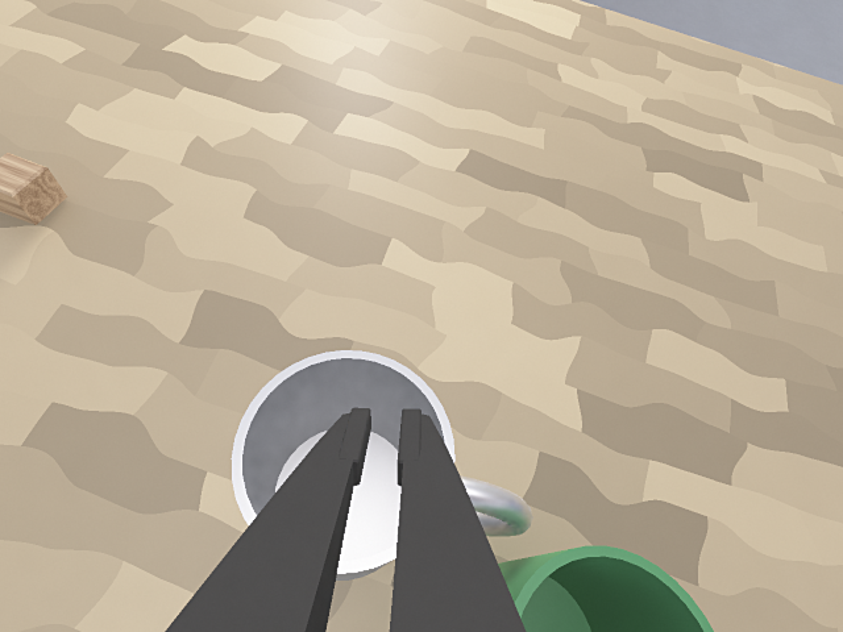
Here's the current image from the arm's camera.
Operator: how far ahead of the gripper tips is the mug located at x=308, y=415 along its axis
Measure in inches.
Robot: 2.0 inches
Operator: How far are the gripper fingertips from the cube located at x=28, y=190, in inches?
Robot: 9.7 inches
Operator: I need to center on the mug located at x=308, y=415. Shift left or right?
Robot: left
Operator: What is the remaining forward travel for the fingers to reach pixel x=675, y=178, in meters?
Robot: 0.262 meters
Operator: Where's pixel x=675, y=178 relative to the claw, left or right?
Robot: right
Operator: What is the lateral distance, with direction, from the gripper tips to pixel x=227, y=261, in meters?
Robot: left by 0.102 meters
